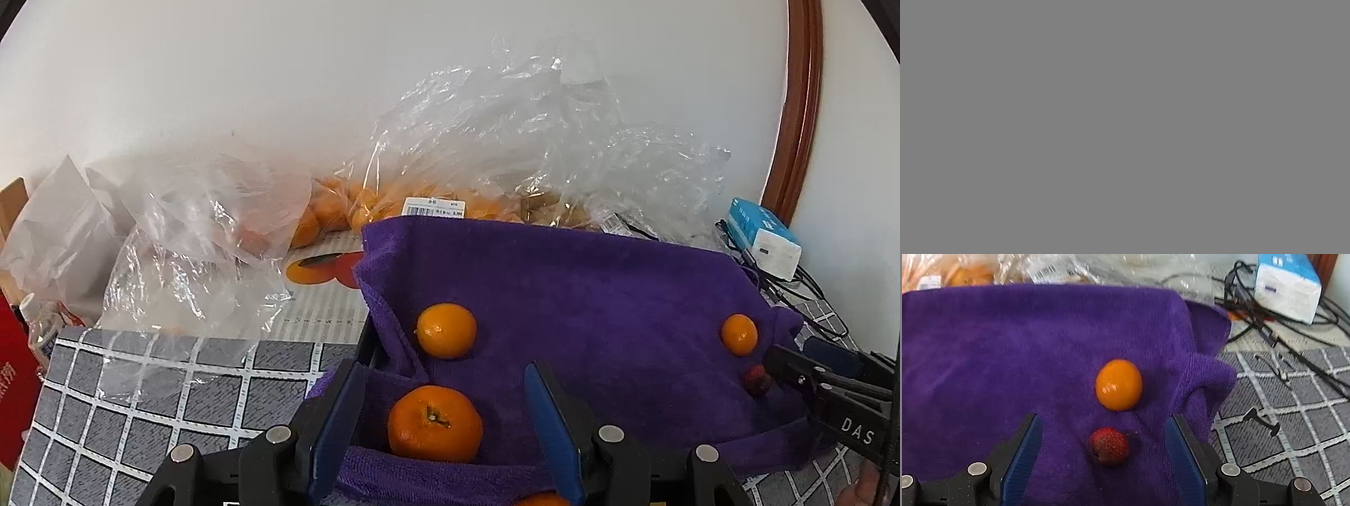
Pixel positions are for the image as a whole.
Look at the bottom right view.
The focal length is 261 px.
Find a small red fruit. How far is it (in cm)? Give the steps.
Position in the image: (1108, 445)
Edge pixels: (1093, 452), (1128, 439)
Size in pixels = √((1128 − 1093)² + (452 − 439)²) = 37 px
True size ≈ 2.1 cm
Distance = focal length × true size ÷ size in pixels = 261 × 2.1 ÷ 37 = 14.8 cm
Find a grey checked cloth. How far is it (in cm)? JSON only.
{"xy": [1309, 403], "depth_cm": 17.0}
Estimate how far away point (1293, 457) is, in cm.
12.8
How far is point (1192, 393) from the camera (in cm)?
14.7
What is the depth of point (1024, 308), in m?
0.247
